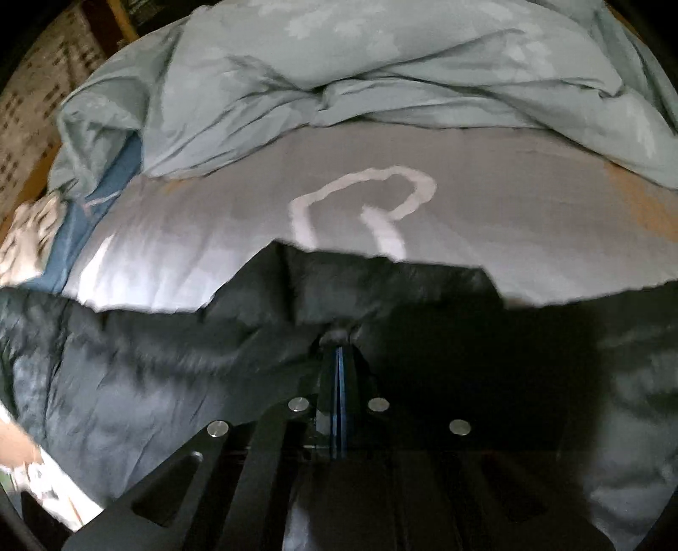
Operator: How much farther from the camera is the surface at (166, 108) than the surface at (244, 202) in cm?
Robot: roughly 8.2 cm
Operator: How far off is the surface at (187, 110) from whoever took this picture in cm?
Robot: roughly 26.7 cm
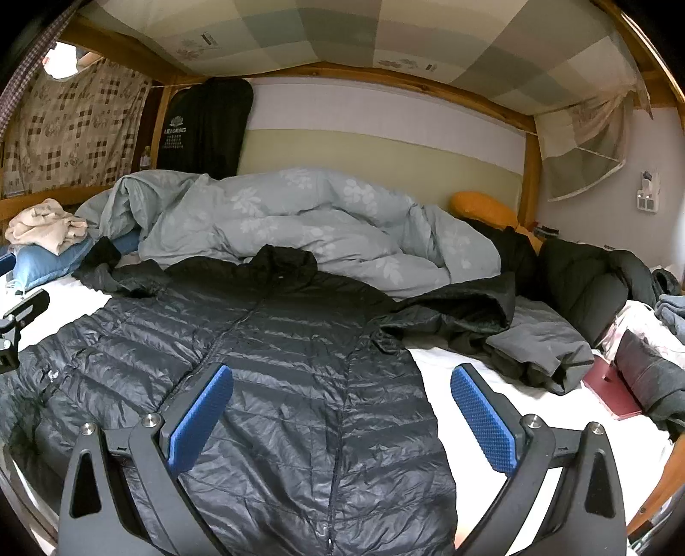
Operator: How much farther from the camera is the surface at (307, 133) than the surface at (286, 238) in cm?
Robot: roughly 41.2 cm
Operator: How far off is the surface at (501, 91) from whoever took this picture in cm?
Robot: roughly 73.3 cm
